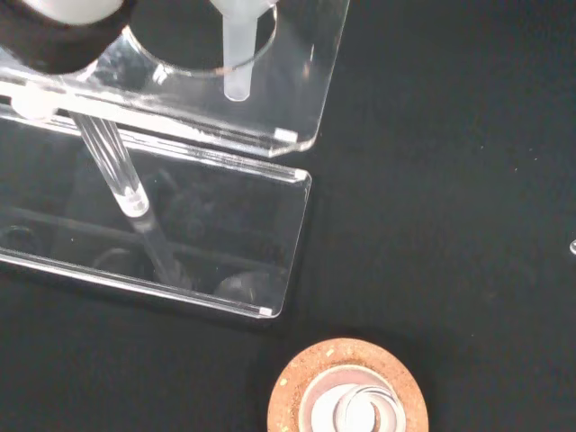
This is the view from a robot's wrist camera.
what is distance between pixel (377, 246) and pixel (149, 190)
Measure in centimetres.
Answer:
about 14.5 cm
depth from camera for pixel (432, 237)
Measure in centimetres.
Answer:
about 34.1 cm
camera to pixel (516, 26) longer than camera to pixel (149, 190)?
Answer:
yes
What distance separates pixel (148, 394) from the camera? Measure in centimetres.
Answer:
about 29.6 cm
How far would I have to move to get from pixel (166, 159) to pixel (508, 30) in a straight line? Measure in centimetres.
Answer:
about 26.8 cm
Which one's further back, pixel (377, 246) or pixel (508, 30)?
Answer:
pixel (508, 30)
Depth of pixel (166, 159) from the viewer? Measure in centimetres.
Answer:
about 35.3 cm
